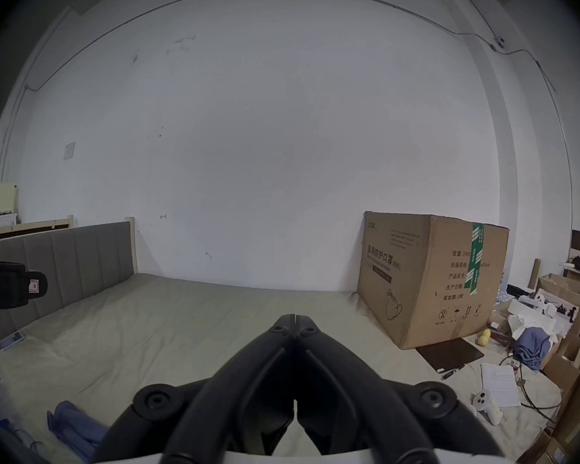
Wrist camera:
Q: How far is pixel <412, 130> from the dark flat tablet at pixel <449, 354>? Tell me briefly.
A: Roughly 130.4 cm in a straight line.
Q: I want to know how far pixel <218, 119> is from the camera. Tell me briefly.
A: Looks like 106.9 cm.
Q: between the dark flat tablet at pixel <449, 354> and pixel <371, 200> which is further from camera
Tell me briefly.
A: Pixel <371, 200> lies farther out.
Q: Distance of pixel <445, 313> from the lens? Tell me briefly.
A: Close to 56.1 cm.
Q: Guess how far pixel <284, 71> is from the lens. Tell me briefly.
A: 103.4 cm, roughly.
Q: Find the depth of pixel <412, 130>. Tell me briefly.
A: It's about 107.8 cm away.
